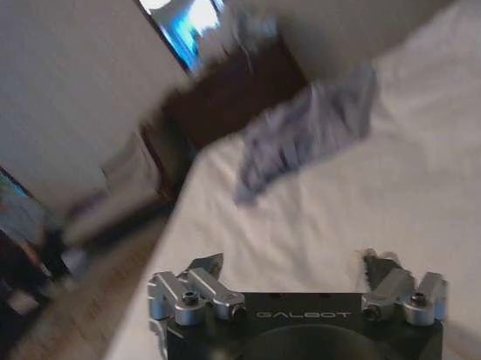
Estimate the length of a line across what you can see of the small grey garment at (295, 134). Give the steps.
Physical span ≈ 48.0 cm
Edge pixels: (242, 165), (373, 90)
Span in the image = √((373 − 242)² + (165 − 90)²) = 151 px
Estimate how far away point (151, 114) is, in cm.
279.1
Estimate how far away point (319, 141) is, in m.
0.909
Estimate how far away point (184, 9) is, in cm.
295.3
